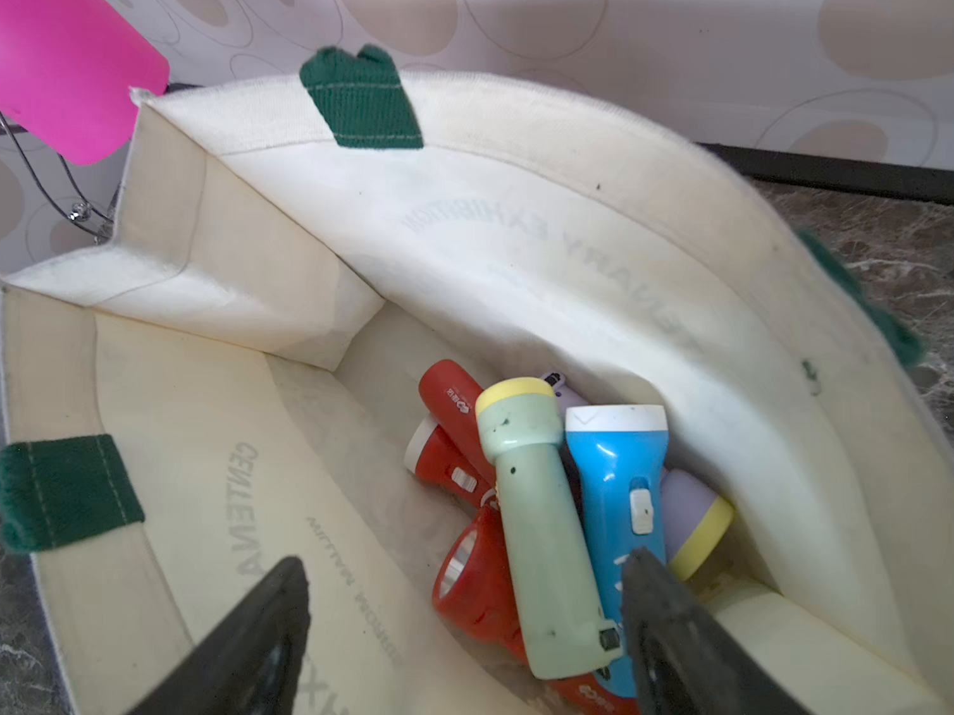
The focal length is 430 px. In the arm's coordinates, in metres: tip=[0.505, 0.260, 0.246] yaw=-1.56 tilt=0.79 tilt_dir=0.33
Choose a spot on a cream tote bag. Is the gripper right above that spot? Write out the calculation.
Cream tote bag: pixel (515, 107)
Spot straight below the gripper: (534, 520)
Gap right in the image: about 0.013 m (measured in the arm's xy plane; from this camera angle, the point appears left of the landing spot)
Gap up in the image: about 0.123 m
Image right, in the arm's axes = (cos(yaw), sin(yaw)) = (cos(-1.56), sin(-1.56)) = (0.011, -1.000)
Image up, in the arm's axes = (-sin(yaw), cos(yaw)) = (1.000, 0.011)
Move = gap right * image right + gap up * image up = 0.013 * (0.011, -1.000) + 0.123 * (1.000, 0.011) = (0.123, -0.012) m
Target = tip + move = (0.505, 0.260) + (0.123, -0.012) = (0.628, 0.248) m
Distance to move = sqrt(0.123^2 + (-0.012)^2) = 0.124 m
Lined up (within 0.02 m)? 0.124 >= 0.02, so no
